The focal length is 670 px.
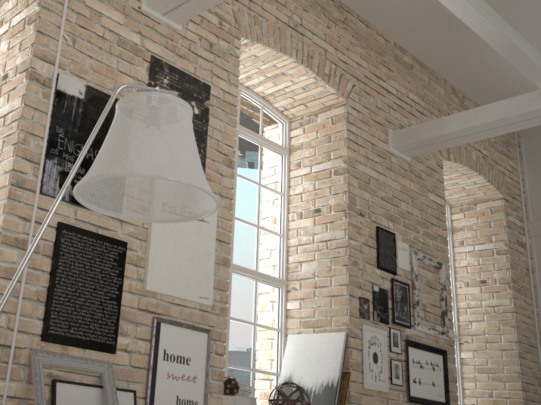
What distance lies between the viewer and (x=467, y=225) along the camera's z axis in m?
8.93

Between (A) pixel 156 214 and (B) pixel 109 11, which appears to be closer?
(A) pixel 156 214

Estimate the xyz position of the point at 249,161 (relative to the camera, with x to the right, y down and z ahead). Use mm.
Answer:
(-194, -384, 6305)

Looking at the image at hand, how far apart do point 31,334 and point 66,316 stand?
231 mm

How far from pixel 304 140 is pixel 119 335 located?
129 inches

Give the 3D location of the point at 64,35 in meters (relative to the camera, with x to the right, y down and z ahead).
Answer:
(-1.27, -1.04, 4.02)

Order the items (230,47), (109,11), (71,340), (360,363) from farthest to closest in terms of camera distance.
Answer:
(360,363) > (230,47) > (109,11) > (71,340)

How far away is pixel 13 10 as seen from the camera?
4184 mm

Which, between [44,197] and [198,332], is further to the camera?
[198,332]

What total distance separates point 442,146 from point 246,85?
6.44 feet

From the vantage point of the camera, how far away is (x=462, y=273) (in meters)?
8.80

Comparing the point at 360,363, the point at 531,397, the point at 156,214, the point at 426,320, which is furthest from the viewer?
the point at 531,397

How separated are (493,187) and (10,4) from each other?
622 centimetres

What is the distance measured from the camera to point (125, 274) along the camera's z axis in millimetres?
4053

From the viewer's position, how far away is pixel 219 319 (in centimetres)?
462

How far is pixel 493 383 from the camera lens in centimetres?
822

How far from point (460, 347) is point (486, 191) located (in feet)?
6.15

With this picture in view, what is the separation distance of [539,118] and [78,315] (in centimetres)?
438

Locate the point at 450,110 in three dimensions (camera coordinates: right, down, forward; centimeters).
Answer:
(199, -105, 812)

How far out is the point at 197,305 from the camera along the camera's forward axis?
4.48 m

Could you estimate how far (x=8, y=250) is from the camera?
346cm

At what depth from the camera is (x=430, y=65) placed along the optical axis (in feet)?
25.9

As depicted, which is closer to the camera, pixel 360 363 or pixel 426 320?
pixel 360 363
